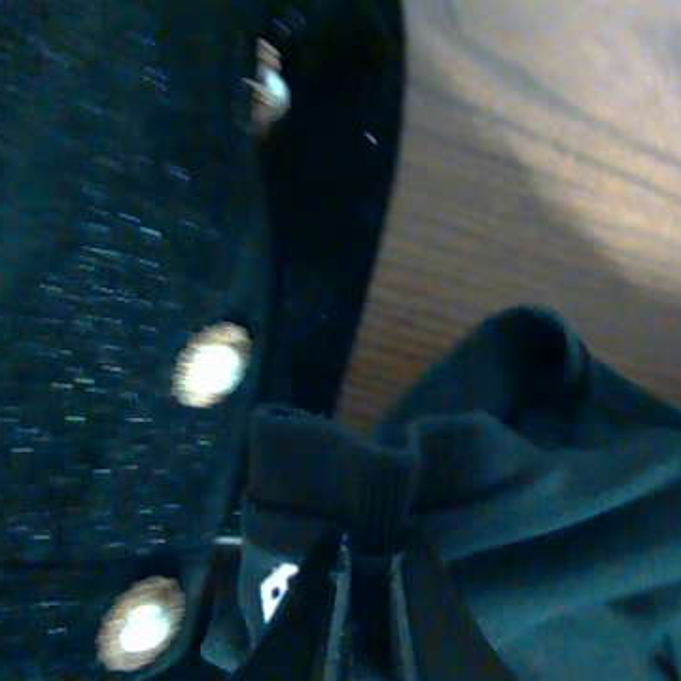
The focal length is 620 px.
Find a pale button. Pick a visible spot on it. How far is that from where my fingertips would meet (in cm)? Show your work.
Where the fingertips would meet: pixel (350, 558), depth: about 9.5 cm
Pale button: pixel (214, 358), depth: about 15.6 cm
Ahead = object depth - fingertip depth = 15.6 - 9.5 = 6.1 cm
Right of the fingertips: about -3.5 cm
Down from the fingertips: about -2.9 cm
Distance = sqrt(ahead^2 + right^2 + down^2) = sqrt(6.1^2 + (-3.5)^2 + (-2.9)^2) = 7.6 cm
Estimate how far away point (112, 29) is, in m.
0.140
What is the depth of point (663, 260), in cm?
23.7
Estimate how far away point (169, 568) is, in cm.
16.6
